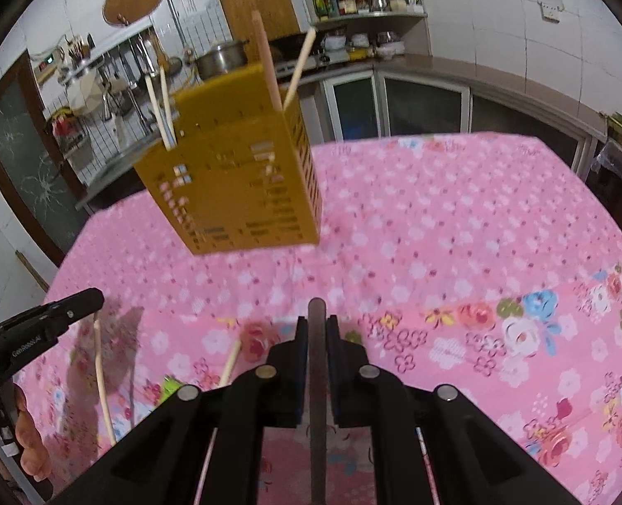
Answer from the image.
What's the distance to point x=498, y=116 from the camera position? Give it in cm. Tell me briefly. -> Along the camera's viewing axis, point x=498, y=116 is 64.5 cm out.
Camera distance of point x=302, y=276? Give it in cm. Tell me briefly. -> Measured from the camera, point x=302, y=276 is 22.0 cm away.
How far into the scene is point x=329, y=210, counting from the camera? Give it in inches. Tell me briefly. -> From the viewpoint of this photo, point x=329, y=210 is 10.7 in away.
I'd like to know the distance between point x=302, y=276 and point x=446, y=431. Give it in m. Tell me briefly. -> The distance of point x=302, y=276 from point x=446, y=431 is about 0.179 m.
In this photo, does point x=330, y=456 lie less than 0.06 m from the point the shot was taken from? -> no
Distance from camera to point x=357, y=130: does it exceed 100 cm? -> yes
